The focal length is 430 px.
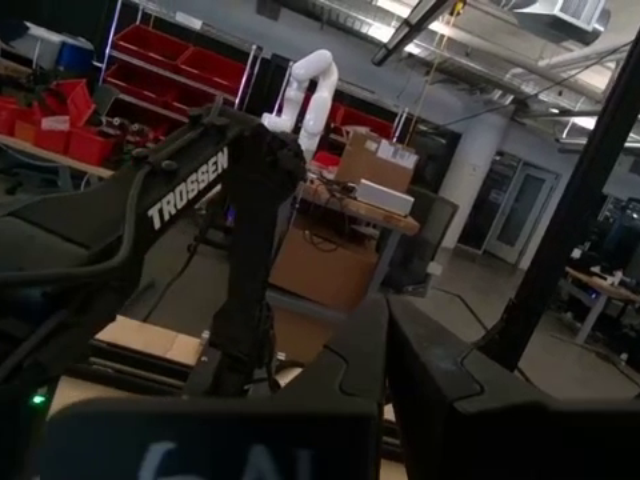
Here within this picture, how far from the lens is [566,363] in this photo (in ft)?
13.34

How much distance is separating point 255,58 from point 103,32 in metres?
1.39

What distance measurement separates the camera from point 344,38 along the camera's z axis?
494.8cm

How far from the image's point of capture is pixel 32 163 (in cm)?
318.8

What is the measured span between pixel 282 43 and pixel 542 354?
4.33 meters

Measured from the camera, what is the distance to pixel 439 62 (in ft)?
16.31

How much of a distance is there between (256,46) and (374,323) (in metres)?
4.98

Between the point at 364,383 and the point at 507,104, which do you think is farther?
the point at 507,104

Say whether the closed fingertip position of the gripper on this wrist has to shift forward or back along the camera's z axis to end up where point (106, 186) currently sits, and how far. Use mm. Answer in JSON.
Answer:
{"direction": "forward", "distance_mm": 171}

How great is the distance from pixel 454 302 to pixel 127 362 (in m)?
4.42

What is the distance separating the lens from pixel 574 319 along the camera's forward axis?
533.0cm

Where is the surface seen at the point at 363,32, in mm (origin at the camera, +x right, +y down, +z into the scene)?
(497, -2347, 4867)

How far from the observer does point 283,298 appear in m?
2.29

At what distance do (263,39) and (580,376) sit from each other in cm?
478.9

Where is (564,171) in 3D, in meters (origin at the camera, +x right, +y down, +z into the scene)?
(3.035, -0.853, 5.126)

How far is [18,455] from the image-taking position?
0.23 m

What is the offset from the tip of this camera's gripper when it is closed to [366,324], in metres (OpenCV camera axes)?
(-0.009, -0.003, -0.023)

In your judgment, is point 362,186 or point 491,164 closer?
point 362,186

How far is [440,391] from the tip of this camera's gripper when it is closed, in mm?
45

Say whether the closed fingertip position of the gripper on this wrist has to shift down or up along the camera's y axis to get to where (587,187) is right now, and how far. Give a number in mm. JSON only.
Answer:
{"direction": "up", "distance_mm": 89}

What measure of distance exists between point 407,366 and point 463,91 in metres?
5.61

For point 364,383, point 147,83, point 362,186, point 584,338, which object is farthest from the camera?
point 584,338

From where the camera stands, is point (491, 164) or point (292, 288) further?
point (491, 164)

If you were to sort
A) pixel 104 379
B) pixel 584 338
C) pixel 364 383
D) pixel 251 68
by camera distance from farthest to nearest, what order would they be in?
pixel 584 338
pixel 251 68
pixel 104 379
pixel 364 383

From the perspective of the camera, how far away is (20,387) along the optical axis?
202 millimetres

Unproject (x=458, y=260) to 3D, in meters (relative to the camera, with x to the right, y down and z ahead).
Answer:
(1.755, 0.262, 5.366)

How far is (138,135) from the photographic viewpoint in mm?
2098
